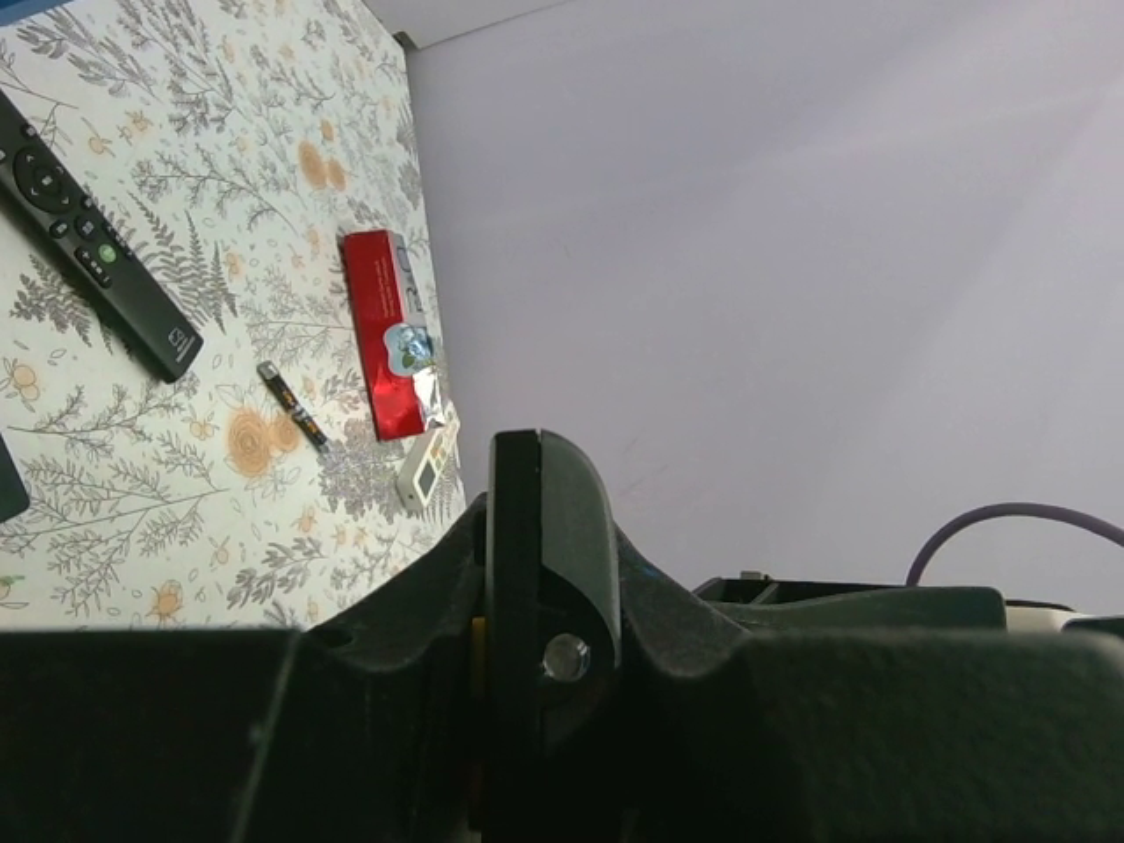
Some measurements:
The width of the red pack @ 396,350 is 0.063 m.
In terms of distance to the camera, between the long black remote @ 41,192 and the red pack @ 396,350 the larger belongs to the red pack.
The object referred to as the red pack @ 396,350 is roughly 0.181 m long.
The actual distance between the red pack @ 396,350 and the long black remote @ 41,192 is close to 0.320 m.
